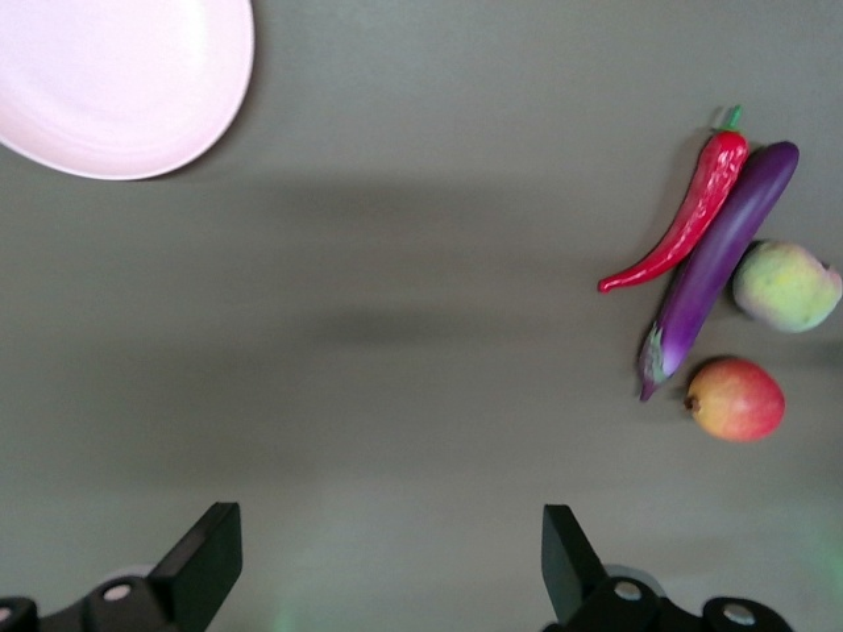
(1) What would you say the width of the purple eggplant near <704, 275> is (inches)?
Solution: 1.4 inches
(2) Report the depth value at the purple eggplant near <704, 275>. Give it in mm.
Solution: 423 millimeters
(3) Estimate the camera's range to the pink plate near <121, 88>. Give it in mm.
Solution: 334 millimeters
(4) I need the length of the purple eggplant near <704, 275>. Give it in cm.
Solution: 22.7 centimeters
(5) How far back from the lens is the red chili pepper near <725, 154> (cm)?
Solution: 39.2 centimeters
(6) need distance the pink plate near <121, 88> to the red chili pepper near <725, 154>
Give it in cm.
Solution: 43.7 centimeters
